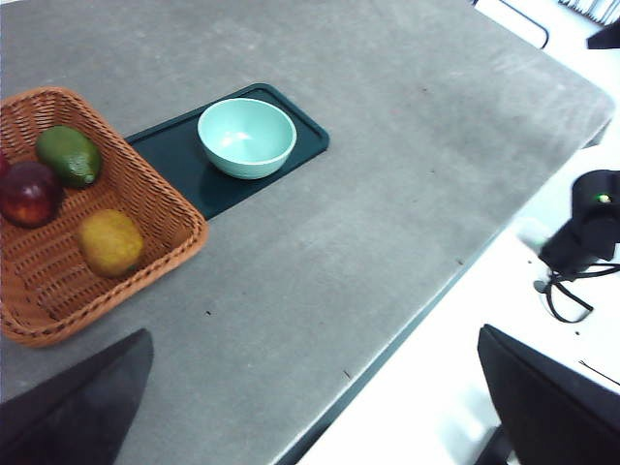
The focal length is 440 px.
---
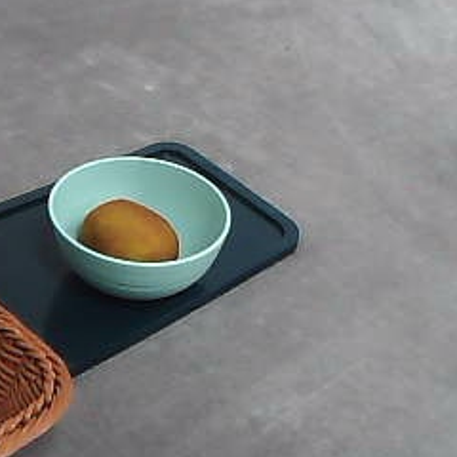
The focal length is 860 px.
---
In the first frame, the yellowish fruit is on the left.
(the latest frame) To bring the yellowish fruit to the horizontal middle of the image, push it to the right.
